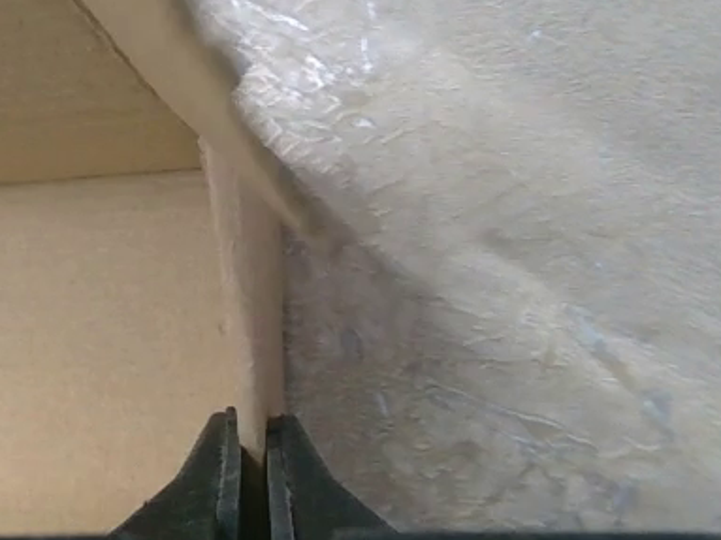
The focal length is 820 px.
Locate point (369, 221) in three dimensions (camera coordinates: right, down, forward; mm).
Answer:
(1, -10, 169)

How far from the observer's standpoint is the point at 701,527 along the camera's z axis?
152mm

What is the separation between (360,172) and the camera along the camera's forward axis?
16.9 cm

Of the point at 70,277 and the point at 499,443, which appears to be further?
the point at 70,277

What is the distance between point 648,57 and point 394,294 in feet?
0.210

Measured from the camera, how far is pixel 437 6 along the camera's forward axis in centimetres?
16.3

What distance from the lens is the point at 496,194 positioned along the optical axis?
16.1 centimetres

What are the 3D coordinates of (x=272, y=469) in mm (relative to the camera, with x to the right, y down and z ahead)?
(-12, 27, 112)

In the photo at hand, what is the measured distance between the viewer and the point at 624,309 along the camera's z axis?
155 millimetres

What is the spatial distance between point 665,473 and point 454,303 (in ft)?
0.158

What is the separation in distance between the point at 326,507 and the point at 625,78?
99 millimetres

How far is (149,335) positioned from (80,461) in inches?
1.38

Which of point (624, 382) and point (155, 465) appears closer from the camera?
point (624, 382)

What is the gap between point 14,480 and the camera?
18.8cm

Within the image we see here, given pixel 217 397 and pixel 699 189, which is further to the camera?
pixel 217 397

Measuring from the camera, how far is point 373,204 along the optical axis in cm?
16.9

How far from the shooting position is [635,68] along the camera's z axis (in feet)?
0.503

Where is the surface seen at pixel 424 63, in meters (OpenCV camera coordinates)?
(0.012, -0.041, 0.165)

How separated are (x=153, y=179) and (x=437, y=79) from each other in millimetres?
65

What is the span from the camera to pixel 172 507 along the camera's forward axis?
0.096 metres
